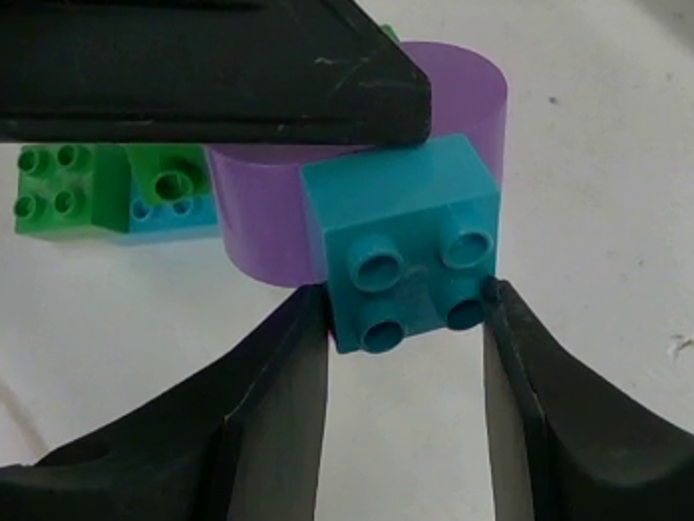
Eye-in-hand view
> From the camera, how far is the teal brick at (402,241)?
It's about 13.0 cm away.
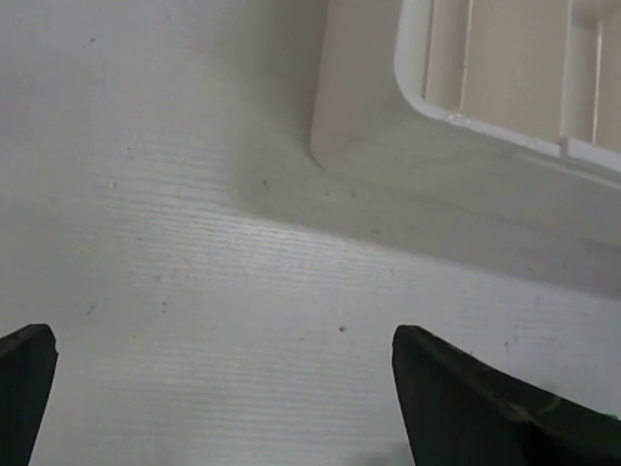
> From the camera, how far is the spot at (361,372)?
It's about 26.2 cm away.
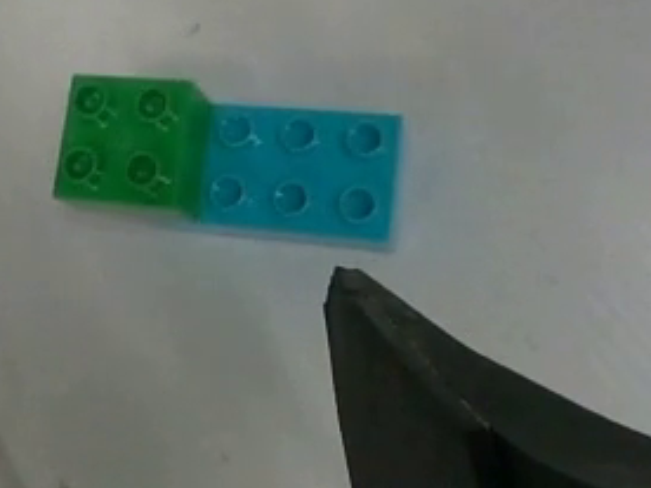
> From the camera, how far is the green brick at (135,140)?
It's about 21.9 cm away.
